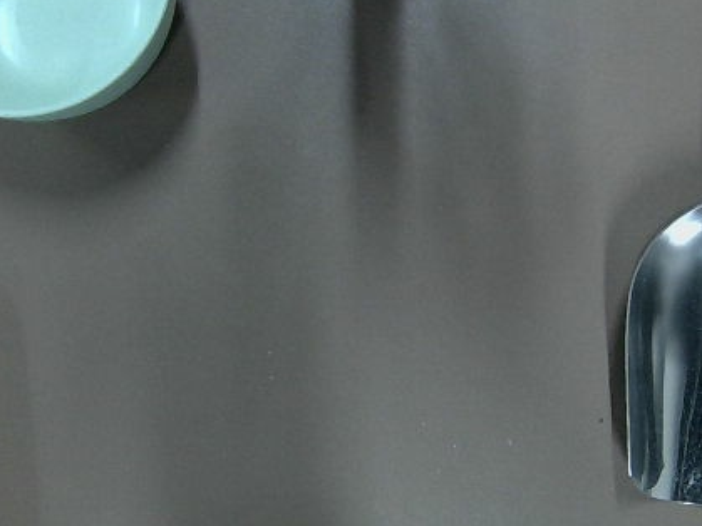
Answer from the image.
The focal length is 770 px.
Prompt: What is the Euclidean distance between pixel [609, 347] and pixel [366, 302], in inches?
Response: ~4.7 in

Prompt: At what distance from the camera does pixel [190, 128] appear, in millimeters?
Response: ~395 mm

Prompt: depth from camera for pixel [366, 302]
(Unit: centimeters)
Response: ~38.0 cm

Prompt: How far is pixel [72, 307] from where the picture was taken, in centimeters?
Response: ~39.0 cm

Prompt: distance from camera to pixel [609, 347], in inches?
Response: ~14.5 in

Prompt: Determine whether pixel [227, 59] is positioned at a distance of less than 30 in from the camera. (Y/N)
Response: Y

